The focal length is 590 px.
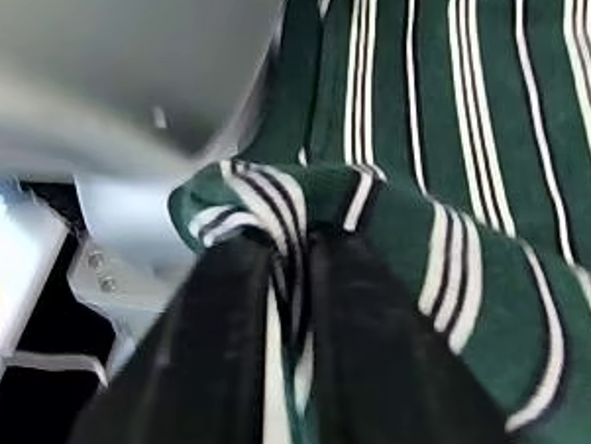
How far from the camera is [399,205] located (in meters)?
0.112

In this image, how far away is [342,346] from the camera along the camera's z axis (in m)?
0.069

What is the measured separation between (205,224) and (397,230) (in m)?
0.034

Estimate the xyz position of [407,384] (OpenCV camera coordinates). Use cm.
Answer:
(1.2, 1.7, 6.6)

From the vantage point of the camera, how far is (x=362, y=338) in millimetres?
69

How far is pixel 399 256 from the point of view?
0.341 feet

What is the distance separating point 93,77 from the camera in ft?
0.405

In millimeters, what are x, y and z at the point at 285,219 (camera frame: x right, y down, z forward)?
(-2, -1, 98)

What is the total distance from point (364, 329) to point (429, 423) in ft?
0.042

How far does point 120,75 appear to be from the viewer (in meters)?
0.130

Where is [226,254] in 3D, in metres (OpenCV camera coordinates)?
(-0.010, 0.004, 0.085)

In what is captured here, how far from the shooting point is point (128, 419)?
0.211ft

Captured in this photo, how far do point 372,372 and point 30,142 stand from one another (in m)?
0.089

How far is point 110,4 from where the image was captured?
0.433 feet

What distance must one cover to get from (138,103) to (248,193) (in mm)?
50

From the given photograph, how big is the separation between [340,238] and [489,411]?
0.035 metres

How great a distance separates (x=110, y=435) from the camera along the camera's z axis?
0.064 m
